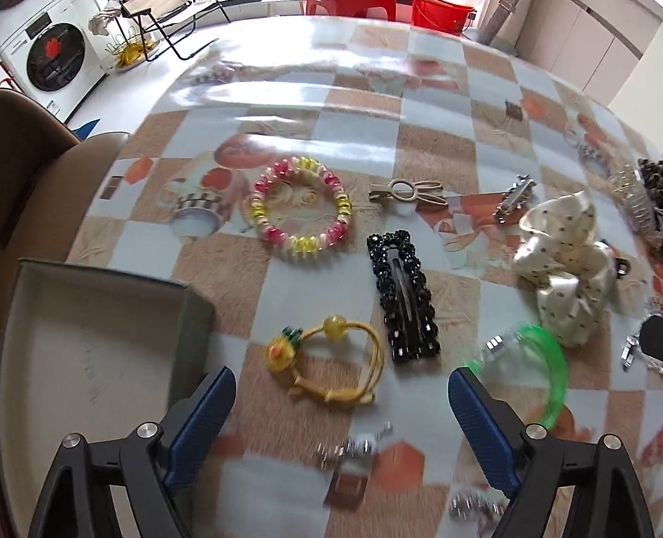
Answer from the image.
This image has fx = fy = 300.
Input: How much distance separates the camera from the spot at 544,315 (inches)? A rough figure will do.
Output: 6 in from the camera.
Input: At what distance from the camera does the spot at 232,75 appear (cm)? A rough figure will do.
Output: It's about 26 cm away.
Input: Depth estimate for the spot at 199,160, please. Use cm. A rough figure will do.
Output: Somewhere near 22 cm.
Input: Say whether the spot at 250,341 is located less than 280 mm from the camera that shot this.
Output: yes
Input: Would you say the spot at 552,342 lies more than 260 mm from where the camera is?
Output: no
